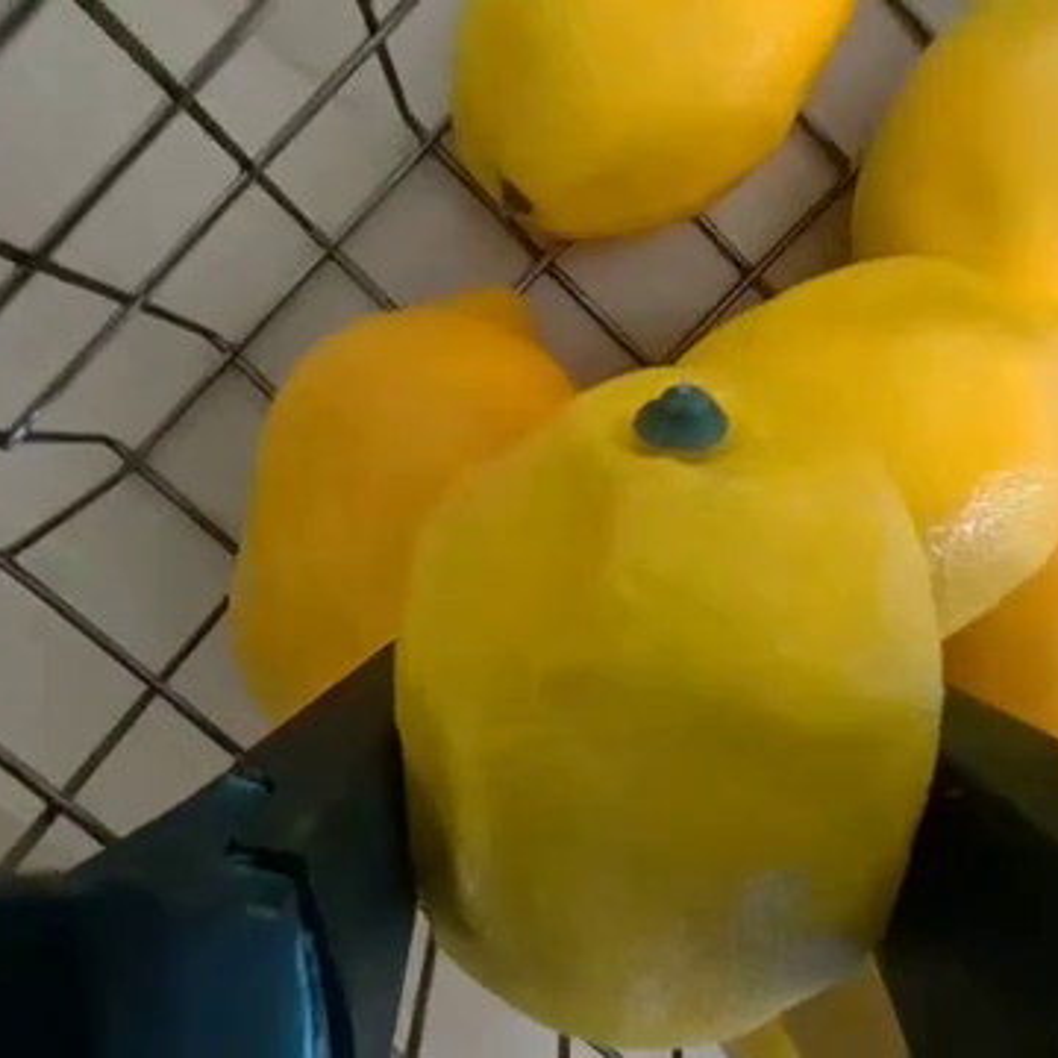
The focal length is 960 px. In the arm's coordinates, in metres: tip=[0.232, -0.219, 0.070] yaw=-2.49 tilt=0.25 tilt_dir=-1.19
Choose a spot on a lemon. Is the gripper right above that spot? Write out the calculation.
Lemon: pixel (671, 706)
Where the gripper would land: (617, 687)
Offset right in the image ≈ -0.001 m
Offset up in the image ≈ 0.008 m
Image right, in the arm's axes = (cos(yaw), sin(yaw)) = (cos(-2.49), sin(-2.49)) = (-0.795, -0.606)
Image up, in the arm's axes = (-sin(yaw), cos(yaw)) = (0.606, -0.795)
Move = offset right · image right + offset up · image up = -0.001 · (-0.795, -0.606) + 0.008 · (0.606, -0.795) = (0.006, -0.006) m
Goal = tip + move = (0.232, -0.219) + (0.006, -0.006) = (0.238, -0.225) m
Length of the move = √(0.006² + (-0.006)²) = 0.008 m
Lined up (within 0.02 m)? 0.008 < 0.02, so yes
